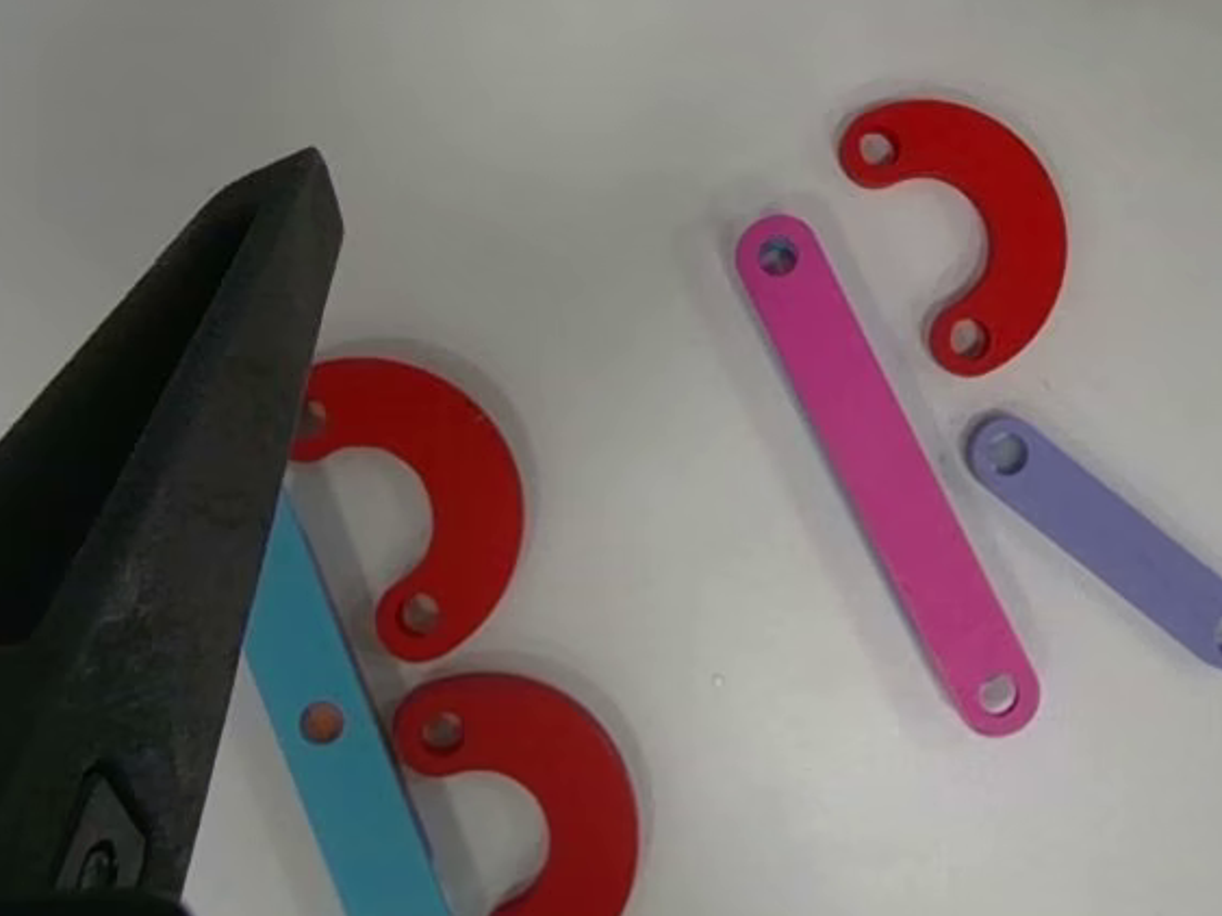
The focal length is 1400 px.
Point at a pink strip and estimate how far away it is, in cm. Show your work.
Location: (847, 402)
Edges: (757, 221), (1013, 729)
Size in pixels = √((1013 − 757)² + (729 − 221)²) = 569 px
Physical size ≈ 13.2 cm
Depth = focal length × physical size / size in pixels = 1400 × 13.2 / 569 = 32.5 cm
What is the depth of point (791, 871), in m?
0.324
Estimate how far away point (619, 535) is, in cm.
32.8
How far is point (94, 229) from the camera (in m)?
0.321
